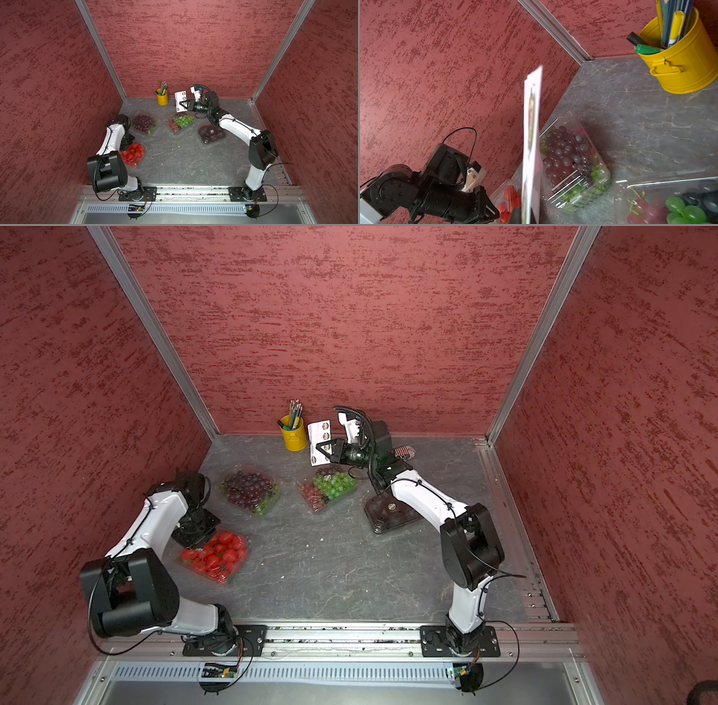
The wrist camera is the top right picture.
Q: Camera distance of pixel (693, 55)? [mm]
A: 324 mm.
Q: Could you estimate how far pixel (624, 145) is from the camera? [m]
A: 0.415 m.
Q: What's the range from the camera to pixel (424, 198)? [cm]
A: 30.6 cm.
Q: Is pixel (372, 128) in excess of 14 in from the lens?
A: Yes.
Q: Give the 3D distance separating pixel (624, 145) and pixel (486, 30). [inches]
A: 19.3 in.
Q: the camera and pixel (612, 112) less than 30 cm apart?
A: No.
